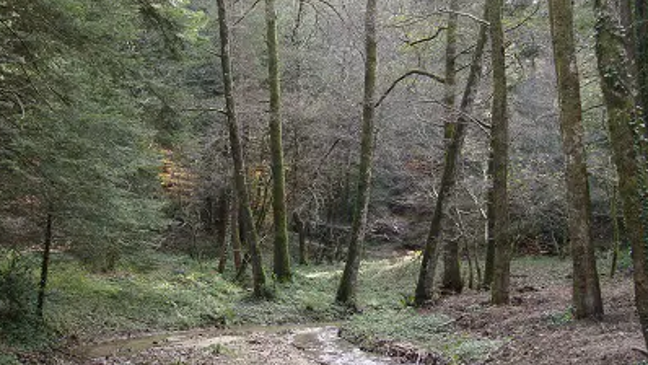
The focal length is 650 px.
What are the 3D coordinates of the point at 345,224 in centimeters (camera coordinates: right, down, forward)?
(125, 237, 3669)

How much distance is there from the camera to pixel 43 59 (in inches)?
411

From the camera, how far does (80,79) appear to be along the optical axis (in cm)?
1221

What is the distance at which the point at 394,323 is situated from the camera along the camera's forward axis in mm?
15863

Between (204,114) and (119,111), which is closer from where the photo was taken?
(119,111)

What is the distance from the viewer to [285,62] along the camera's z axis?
29914 mm

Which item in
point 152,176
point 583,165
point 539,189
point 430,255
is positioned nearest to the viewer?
point 583,165

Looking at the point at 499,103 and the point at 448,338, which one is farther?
the point at 499,103

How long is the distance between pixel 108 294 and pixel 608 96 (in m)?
14.6

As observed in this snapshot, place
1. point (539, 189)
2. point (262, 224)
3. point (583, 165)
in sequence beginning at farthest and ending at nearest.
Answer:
point (262, 224) > point (539, 189) > point (583, 165)

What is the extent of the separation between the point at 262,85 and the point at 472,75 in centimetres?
1389

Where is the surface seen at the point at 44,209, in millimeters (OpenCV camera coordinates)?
(-5796, 565, 13539)

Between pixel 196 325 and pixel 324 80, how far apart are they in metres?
15.0

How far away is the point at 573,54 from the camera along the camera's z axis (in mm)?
10443

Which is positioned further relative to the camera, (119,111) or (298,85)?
(298,85)

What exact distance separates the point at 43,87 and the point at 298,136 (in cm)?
2002

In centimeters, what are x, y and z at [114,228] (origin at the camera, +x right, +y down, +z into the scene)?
(-484, 108, 1503)

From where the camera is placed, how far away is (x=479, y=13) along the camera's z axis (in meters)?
19.7

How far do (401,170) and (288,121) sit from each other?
6539 mm

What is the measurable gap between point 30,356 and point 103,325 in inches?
184

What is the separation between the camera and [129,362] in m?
12.1

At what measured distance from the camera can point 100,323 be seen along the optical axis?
1583 cm

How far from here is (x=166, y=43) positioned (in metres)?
14.6
